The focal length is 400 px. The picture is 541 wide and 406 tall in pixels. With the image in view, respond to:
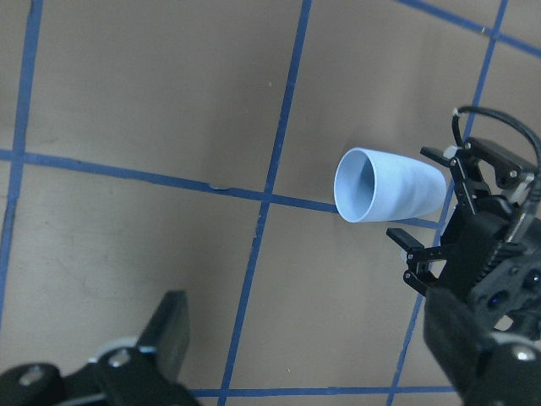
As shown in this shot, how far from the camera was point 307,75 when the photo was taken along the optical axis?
1.342 feet

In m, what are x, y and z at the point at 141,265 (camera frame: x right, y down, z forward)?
(-0.134, 0.063, 0.391)

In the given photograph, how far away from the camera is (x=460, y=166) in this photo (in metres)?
0.325

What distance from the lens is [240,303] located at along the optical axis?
43.5cm

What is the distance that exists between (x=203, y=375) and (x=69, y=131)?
288mm

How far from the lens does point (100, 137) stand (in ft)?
1.171

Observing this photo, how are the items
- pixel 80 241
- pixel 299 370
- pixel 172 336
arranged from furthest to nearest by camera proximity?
pixel 299 370, pixel 80 241, pixel 172 336

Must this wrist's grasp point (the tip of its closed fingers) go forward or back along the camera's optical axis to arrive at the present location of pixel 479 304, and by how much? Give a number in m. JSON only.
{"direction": "forward", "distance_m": 0.118}

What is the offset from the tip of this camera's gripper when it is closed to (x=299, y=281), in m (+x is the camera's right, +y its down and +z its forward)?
(0.014, 0.053, 0.295)

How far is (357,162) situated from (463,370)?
336 mm

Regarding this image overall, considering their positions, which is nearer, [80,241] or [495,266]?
[495,266]

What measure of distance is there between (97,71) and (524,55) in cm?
49.9

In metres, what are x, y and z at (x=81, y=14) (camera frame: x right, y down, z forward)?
(-0.166, -0.159, 0.334)

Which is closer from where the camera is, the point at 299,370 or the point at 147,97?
the point at 147,97

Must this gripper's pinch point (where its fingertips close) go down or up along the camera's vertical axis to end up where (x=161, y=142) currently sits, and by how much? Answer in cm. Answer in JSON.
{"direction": "up", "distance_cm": 9.5}

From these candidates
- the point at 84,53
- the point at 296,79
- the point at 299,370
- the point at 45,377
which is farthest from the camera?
the point at 299,370

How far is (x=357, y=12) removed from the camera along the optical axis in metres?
0.413

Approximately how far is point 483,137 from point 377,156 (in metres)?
0.194

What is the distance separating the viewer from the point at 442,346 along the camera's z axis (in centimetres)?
12.8

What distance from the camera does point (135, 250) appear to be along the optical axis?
0.387 metres

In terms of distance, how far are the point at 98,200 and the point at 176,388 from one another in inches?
12.71

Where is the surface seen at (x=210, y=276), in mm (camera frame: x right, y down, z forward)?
(-71, 79, 417)

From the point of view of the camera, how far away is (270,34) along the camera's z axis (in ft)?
1.275

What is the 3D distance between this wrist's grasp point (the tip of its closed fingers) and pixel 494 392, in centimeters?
8.7

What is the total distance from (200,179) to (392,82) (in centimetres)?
23.9

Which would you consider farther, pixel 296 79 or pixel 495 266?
pixel 296 79

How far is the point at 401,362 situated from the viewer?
531 millimetres
